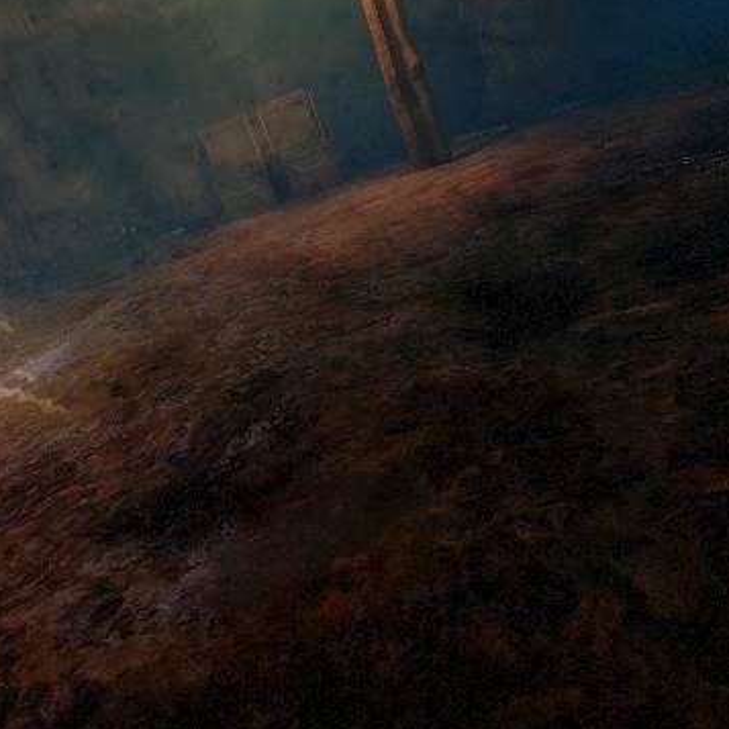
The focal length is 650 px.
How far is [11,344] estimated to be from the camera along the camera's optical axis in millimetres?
6624

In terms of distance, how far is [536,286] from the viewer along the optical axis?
3.21 meters

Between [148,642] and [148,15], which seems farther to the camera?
[148,15]

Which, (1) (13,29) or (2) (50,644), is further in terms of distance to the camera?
(1) (13,29)

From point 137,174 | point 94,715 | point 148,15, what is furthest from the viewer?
point 137,174

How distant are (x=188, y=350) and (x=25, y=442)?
1.08 metres

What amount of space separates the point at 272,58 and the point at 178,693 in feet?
47.7

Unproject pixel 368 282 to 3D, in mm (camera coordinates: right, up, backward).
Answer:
(16, 560, -4301)

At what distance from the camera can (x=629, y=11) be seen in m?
12.6

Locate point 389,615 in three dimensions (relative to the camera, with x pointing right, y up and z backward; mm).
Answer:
(44, -515, -1461)

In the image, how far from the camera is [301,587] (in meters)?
1.64

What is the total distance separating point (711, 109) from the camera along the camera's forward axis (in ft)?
19.4

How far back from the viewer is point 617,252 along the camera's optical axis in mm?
3131

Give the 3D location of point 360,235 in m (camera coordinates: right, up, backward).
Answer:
(-0.05, 1.16, -5.67)

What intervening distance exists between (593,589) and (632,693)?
0.24 metres

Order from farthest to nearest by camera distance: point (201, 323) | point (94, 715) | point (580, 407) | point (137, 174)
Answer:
point (137, 174)
point (201, 323)
point (580, 407)
point (94, 715)

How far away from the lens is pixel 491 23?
11.1 metres

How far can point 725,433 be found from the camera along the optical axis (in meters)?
1.72

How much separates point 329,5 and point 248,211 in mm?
5464

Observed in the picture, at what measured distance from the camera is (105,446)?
10.1ft

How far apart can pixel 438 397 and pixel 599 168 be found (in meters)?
3.83

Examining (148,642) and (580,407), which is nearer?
(148,642)

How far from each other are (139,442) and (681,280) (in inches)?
93.8
